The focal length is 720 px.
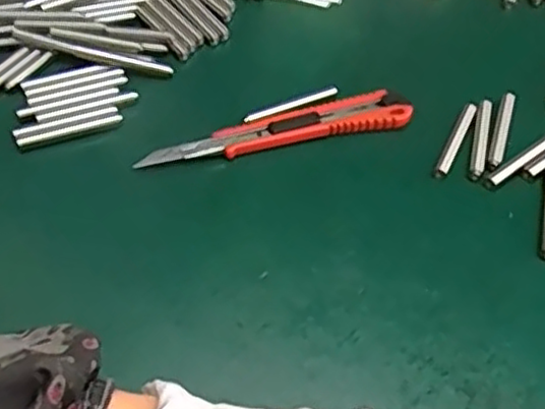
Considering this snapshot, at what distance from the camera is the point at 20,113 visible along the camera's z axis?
0.413m

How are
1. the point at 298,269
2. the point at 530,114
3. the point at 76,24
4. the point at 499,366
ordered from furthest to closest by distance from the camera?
1. the point at 76,24
2. the point at 530,114
3. the point at 298,269
4. the point at 499,366

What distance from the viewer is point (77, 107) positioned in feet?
1.366

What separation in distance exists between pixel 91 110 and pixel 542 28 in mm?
295

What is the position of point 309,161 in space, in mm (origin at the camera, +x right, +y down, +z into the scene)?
(20, -24, 395)

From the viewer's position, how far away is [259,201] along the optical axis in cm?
37.5

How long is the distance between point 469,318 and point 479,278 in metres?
0.024

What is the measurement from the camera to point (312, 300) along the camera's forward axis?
335 mm

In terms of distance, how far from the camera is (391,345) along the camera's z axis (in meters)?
0.320

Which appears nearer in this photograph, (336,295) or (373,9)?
(336,295)

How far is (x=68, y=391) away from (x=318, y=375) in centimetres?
12.2

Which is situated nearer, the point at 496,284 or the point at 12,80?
the point at 496,284

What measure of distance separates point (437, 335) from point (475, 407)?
3.7 centimetres

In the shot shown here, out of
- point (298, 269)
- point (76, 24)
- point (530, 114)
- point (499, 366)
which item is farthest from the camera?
point (76, 24)

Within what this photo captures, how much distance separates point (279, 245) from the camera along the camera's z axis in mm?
357

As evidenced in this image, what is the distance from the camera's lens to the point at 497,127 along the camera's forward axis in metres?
0.403

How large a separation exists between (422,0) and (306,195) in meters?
0.201

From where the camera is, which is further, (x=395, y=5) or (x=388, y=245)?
(x=395, y=5)

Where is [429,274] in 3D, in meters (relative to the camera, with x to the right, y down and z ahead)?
(0.076, 0.034, 0.345)

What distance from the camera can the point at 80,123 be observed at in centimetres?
41.1

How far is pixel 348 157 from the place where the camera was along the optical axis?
39.5 centimetres

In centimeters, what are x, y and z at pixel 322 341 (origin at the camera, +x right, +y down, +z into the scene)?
(2.3, 6.1, 32.1)

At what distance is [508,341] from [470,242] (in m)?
0.057
